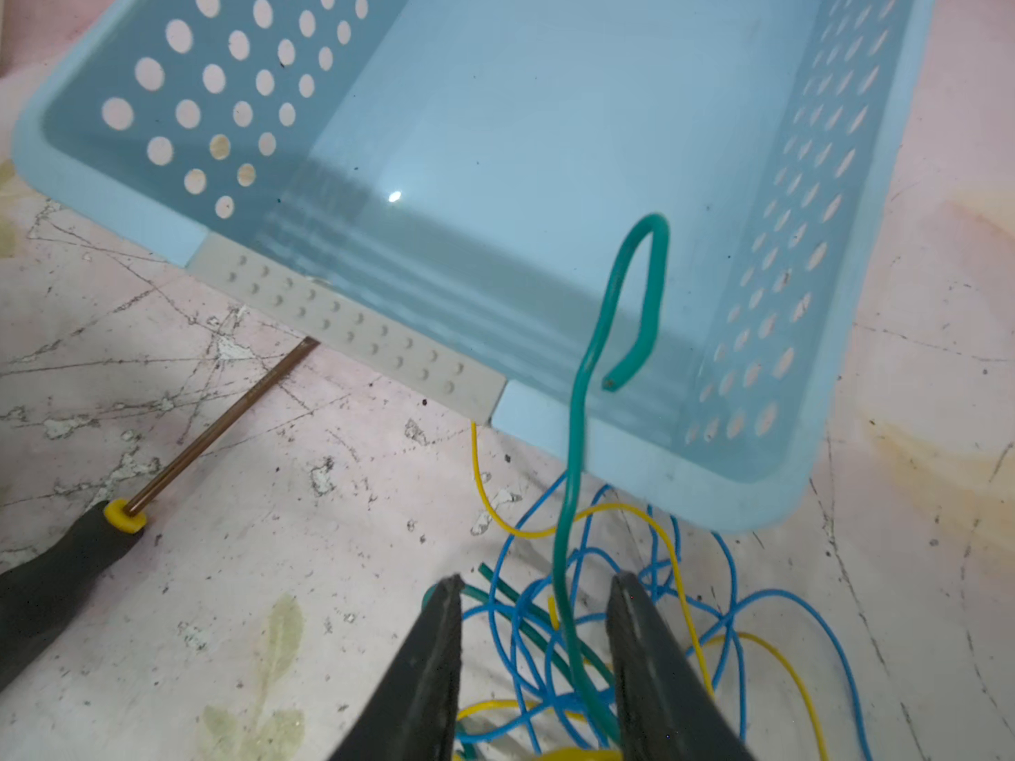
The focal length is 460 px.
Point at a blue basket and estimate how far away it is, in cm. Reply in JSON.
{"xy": [387, 126], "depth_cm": 21.3}
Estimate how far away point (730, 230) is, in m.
0.198
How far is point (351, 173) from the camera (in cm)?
20.7
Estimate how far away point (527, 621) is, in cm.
16.0
